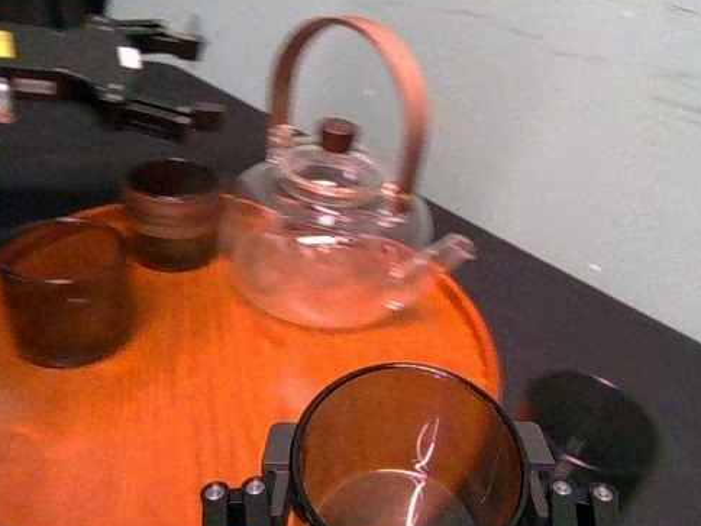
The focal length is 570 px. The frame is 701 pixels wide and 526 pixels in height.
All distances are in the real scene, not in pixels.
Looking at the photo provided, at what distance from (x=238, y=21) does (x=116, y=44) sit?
39.2 cm

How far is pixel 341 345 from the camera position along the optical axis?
367mm

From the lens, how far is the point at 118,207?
45.3cm

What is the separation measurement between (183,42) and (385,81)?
0.764ft

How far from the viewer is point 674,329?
1.435 feet

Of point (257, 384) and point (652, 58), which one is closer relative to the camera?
point (257, 384)

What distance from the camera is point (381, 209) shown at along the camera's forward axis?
1.156 ft

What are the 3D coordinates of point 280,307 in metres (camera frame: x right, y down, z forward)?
(-0.044, 0.029, 0.364)

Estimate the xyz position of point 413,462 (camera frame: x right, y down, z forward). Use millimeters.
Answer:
(22, 70, 198)

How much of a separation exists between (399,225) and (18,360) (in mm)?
229

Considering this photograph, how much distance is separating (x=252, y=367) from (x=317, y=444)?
6.63 inches

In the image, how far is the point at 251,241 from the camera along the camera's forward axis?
1.188 ft

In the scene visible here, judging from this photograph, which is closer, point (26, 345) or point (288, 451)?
point (288, 451)

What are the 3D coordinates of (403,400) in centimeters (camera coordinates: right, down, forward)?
(1.8, 4.6, 18.9)

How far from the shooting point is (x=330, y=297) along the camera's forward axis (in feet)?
1.166

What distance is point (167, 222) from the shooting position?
1.272ft

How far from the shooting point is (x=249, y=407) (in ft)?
1.026

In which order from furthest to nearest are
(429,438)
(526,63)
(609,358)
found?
(526,63) > (609,358) > (429,438)

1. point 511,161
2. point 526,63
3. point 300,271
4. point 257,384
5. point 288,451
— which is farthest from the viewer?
point 511,161

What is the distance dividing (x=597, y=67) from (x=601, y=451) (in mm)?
297

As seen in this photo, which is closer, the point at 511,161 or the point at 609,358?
the point at 609,358

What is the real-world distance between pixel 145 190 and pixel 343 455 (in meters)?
0.303

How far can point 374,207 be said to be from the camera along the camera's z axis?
35.3 cm
